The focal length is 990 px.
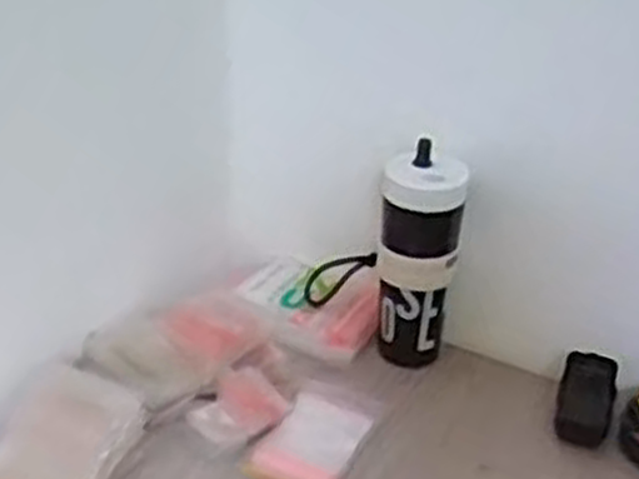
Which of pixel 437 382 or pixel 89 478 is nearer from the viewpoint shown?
pixel 89 478

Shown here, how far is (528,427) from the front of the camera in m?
1.05

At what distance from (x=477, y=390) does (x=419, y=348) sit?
7.7 cm

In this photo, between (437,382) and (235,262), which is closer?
(437,382)

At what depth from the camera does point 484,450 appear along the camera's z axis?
1014 millimetres

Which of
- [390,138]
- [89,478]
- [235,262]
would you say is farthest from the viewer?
[235,262]

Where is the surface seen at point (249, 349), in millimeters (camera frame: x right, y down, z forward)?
(-74, 116, 1042)

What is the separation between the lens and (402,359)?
112.0 cm

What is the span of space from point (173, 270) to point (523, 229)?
495 mm

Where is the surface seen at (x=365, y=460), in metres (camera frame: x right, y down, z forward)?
(0.046, 0.219, 0.979)

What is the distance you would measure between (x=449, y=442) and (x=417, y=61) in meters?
0.38

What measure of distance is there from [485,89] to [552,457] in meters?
0.37

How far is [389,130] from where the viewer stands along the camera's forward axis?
1.09m

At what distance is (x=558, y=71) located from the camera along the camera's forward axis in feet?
2.81

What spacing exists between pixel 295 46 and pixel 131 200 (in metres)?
0.32

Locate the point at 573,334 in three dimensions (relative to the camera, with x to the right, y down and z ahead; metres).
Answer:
(0.272, 0.103, 1.090)

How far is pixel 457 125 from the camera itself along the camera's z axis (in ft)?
3.33

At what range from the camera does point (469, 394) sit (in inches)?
42.88

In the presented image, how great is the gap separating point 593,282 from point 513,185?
0.444 ft

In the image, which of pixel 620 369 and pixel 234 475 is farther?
pixel 620 369

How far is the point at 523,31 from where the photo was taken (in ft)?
2.77

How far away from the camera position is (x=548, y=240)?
1.03 metres

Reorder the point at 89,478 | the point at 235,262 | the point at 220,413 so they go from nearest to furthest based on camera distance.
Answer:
1. the point at 89,478
2. the point at 220,413
3. the point at 235,262
